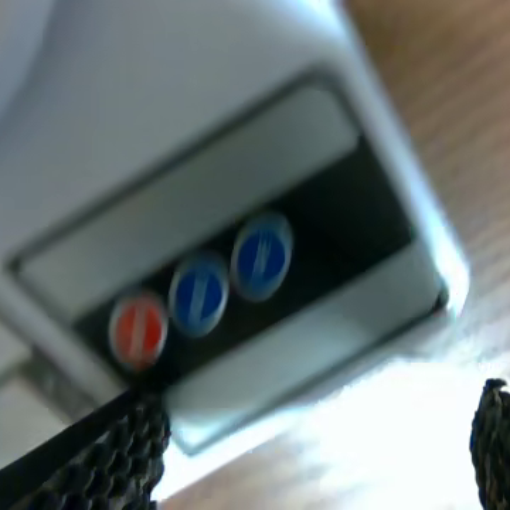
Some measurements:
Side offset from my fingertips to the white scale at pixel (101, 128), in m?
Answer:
0.036 metres left.
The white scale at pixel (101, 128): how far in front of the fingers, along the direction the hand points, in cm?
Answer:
0.7 centimetres.
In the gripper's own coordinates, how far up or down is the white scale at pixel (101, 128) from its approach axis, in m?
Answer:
0.058 metres up.
